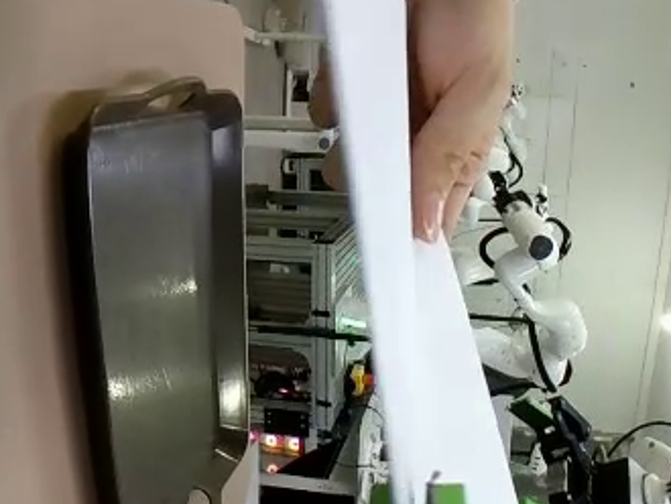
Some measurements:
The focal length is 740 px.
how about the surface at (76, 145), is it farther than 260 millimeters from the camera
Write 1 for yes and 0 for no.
1
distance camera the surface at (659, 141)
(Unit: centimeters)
509.0 centimeters
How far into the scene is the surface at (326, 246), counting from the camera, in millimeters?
2169 millimeters
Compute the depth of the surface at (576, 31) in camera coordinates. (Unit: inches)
196.6 inches
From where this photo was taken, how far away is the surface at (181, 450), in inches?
26.3 inches
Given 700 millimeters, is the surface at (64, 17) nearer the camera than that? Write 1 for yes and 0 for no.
1
